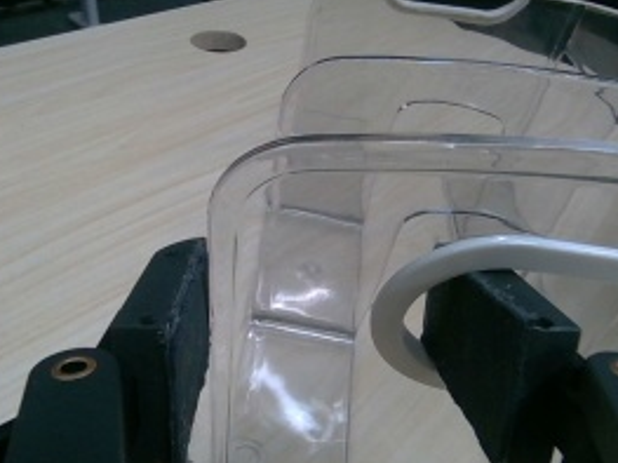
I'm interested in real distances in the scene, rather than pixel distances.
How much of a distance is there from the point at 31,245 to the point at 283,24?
0.347 metres

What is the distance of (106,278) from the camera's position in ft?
0.778

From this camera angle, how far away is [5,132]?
0.314 m

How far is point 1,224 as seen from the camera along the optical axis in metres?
0.254

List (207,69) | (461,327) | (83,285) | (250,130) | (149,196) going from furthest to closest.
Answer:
1. (207,69)
2. (250,130)
3. (149,196)
4. (83,285)
5. (461,327)

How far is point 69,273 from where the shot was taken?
236 millimetres

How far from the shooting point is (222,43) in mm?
451

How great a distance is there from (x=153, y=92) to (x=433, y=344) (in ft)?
1.092

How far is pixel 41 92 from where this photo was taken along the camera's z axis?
1.164 ft

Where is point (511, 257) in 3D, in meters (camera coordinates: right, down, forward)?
(0.033, 0.004, 0.086)

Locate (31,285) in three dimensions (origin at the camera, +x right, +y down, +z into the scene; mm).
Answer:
(-129, 25, 228)

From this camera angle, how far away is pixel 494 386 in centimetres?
7.8

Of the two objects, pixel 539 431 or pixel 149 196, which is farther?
pixel 149 196

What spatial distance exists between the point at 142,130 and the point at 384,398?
23.3 centimetres

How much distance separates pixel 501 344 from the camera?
0.251 feet

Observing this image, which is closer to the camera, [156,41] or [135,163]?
[135,163]

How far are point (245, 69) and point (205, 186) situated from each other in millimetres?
161

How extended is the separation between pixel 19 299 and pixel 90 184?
0.087 metres

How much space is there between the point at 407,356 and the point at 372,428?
4.44 inches

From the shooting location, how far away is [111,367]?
0.216 ft

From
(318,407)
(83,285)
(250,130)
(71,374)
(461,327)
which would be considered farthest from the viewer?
(250,130)

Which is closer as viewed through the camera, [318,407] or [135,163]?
[318,407]

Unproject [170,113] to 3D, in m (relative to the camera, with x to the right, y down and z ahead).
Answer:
(-0.098, -0.082, 0.354)
